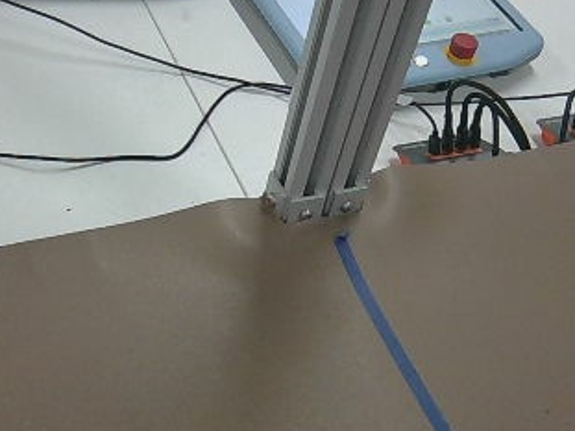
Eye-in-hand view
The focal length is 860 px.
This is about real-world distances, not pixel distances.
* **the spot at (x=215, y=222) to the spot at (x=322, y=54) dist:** 0.15 meters
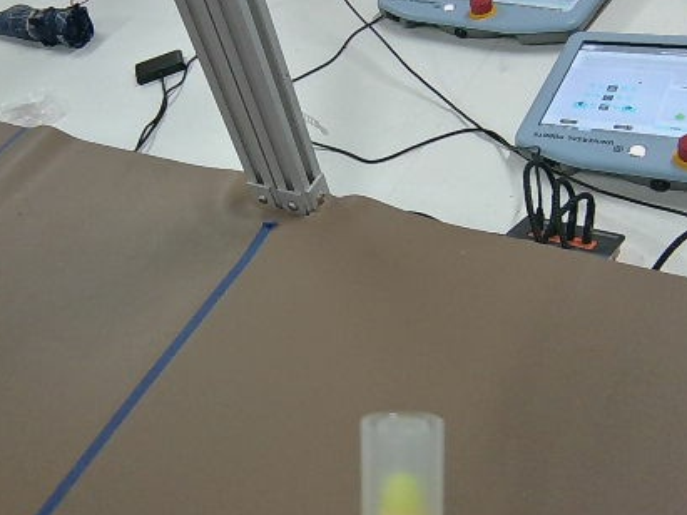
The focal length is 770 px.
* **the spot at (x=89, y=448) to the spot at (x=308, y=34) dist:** 0.73 meters
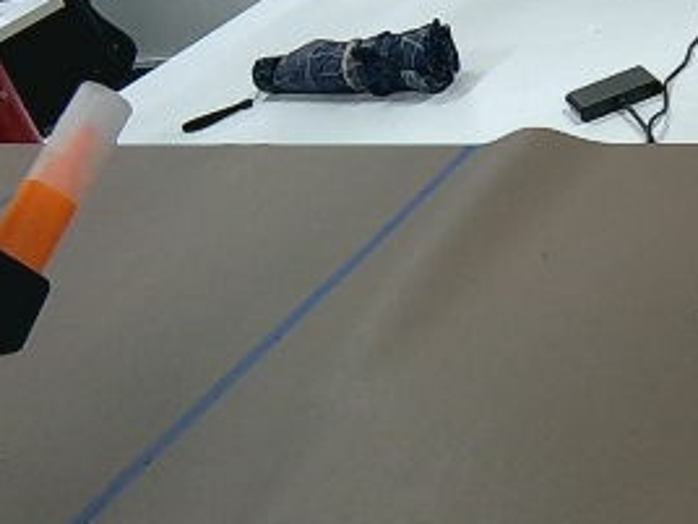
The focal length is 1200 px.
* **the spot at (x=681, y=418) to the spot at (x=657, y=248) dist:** 0.13 meters
